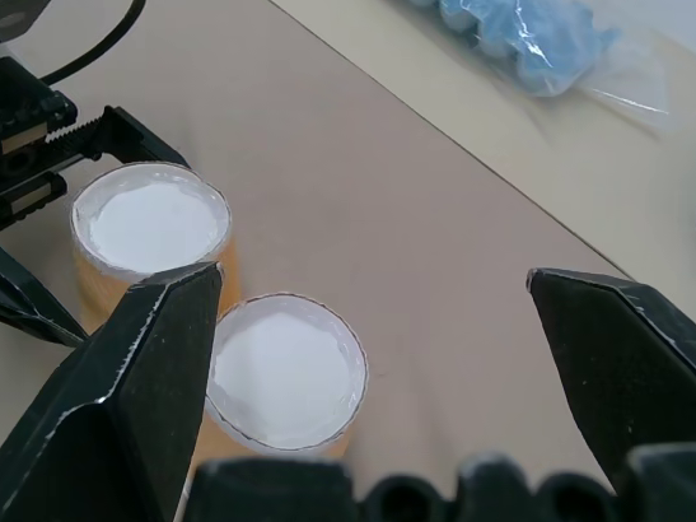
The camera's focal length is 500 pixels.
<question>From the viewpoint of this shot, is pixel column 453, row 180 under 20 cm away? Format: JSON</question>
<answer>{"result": false}</answer>
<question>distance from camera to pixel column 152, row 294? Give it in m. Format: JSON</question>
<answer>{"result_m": 0.073}</answer>
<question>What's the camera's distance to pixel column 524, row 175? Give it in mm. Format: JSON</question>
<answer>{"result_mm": 374}</answer>
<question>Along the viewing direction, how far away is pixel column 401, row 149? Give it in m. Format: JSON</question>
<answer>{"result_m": 0.357}</answer>
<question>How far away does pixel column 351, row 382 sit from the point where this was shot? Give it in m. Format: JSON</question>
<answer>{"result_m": 0.158}</answer>
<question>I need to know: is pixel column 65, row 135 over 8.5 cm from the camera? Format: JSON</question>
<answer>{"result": true}</answer>
